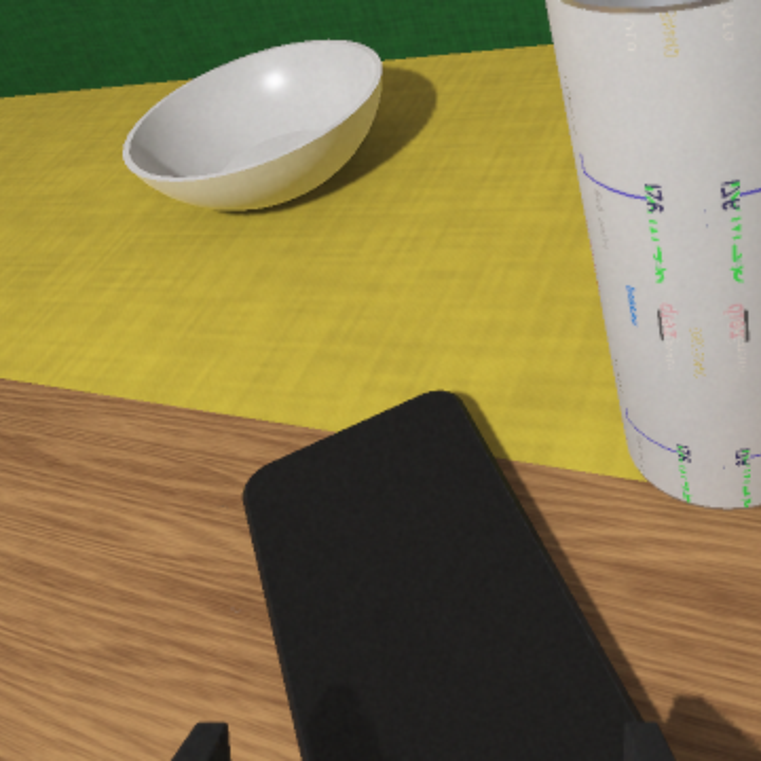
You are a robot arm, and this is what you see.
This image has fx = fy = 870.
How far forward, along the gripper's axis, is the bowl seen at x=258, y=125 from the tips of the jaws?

30 centimeters

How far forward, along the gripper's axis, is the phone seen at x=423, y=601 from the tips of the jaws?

5 centimeters

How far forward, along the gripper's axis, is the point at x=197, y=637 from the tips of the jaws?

6 centimeters

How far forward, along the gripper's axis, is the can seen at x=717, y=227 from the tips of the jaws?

1 centimeter

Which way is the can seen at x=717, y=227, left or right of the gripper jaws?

Right

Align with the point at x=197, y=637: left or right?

Left

